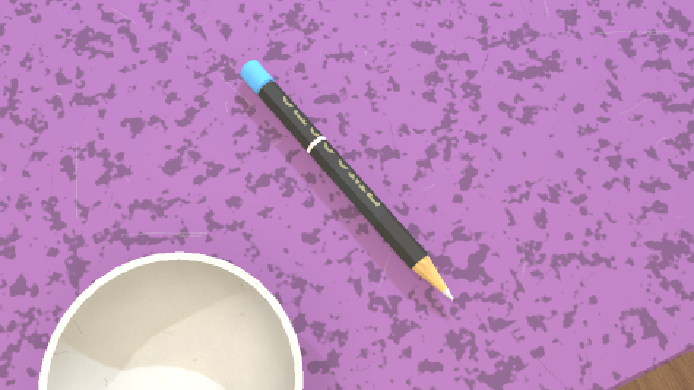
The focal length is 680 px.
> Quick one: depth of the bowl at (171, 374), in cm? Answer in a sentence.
In camera coordinates, the bowl at (171, 374) has a depth of 27.0 centimetres.
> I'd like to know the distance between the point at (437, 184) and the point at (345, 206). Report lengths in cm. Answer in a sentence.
Going straight from the point at (437, 184) to the point at (345, 206) covers 4.3 centimetres.
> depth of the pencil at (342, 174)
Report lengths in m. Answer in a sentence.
From where the picture was taken, the pencil at (342, 174) is about 0.296 metres away.
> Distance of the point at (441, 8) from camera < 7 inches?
No.
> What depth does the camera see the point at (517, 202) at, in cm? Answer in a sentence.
In camera coordinates, the point at (517, 202) has a depth of 30.5 centimetres.
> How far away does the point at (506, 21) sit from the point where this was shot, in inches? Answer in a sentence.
The camera sees the point at (506, 21) at a depth of 13.2 inches.
